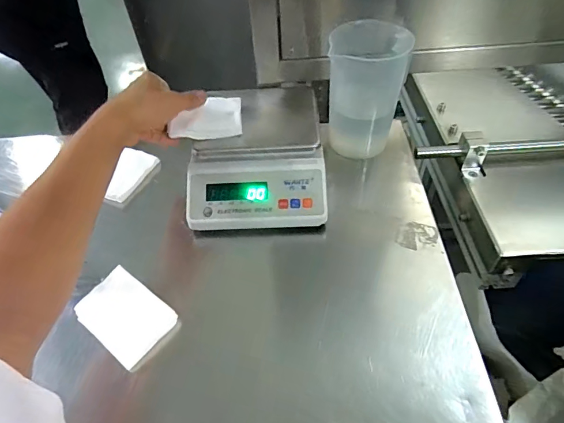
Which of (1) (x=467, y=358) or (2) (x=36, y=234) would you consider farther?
(1) (x=467, y=358)

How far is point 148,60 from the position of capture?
71.00 inches

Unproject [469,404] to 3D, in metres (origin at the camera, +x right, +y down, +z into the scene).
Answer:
(0.187, 0.192, 0.398)

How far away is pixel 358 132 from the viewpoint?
2.039ft

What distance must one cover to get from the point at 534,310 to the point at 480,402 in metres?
0.876

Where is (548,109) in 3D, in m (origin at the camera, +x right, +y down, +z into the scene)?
(0.496, -0.189, 0.745)

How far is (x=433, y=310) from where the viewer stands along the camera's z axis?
1.552 feet

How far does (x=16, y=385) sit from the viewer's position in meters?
0.265

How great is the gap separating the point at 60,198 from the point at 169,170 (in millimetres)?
309

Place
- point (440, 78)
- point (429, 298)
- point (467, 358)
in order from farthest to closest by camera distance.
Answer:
point (440, 78) → point (429, 298) → point (467, 358)

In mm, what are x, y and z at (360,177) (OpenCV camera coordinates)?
(134, -58, 682)

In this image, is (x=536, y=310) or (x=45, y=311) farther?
(x=536, y=310)

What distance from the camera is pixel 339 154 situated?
2.154 ft

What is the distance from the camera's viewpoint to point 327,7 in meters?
0.732

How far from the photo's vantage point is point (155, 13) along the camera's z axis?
165.1 centimetres

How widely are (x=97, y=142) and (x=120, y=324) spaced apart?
207 mm

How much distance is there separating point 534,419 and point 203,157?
2.097 ft

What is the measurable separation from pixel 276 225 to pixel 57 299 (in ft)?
0.868

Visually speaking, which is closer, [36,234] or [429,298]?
[36,234]

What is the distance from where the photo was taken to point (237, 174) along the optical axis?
55.0 cm

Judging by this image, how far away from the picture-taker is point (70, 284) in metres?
0.381

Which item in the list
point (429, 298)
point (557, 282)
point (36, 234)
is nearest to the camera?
point (36, 234)

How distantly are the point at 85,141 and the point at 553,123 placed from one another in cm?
75.4
